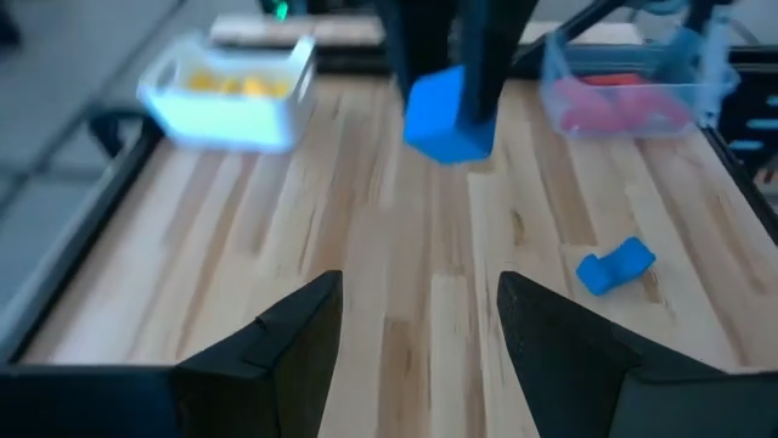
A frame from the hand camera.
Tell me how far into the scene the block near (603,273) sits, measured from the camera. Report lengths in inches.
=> 14.2 in
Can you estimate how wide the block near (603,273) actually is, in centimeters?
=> 3.0 cm
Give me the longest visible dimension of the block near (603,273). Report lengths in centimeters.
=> 6.7 cm
